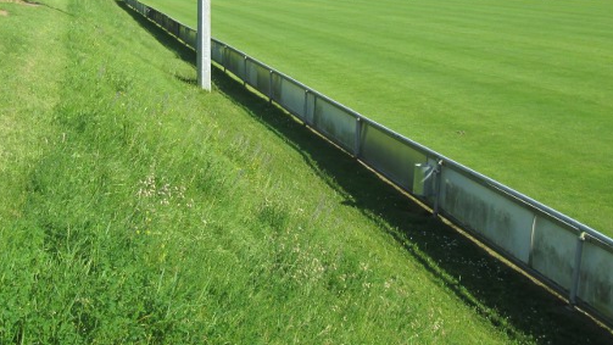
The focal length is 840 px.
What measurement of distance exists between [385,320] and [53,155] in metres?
3.63

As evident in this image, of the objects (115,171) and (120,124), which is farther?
(120,124)

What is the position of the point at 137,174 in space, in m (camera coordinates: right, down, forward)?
(-1.72, 0.02, 8.53)

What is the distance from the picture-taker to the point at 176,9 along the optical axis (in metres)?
48.2

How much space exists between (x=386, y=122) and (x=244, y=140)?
3.34 m

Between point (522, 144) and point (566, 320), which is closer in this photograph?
point (566, 320)

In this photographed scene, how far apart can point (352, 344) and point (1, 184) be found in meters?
3.34

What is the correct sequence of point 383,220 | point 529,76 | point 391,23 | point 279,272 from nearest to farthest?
point 279,272, point 383,220, point 529,76, point 391,23

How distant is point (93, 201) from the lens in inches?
275

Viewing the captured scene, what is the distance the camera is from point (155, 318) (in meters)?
5.08

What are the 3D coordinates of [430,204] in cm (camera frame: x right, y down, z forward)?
(159, 40, 1091)

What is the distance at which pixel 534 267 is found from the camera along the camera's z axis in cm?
871

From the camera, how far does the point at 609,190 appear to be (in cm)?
1181

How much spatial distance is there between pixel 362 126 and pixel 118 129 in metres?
4.19

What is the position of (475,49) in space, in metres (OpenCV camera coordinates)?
(5.67, -4.13, 28.30)

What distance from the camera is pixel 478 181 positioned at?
960cm

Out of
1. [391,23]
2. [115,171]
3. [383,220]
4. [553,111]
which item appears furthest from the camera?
[391,23]

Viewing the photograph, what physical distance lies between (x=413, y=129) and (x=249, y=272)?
939 cm

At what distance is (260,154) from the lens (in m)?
13.1

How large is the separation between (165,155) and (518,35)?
26.0 m

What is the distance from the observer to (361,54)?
26.9m

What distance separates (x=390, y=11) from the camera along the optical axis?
47.3 meters

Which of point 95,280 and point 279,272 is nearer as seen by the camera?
point 95,280
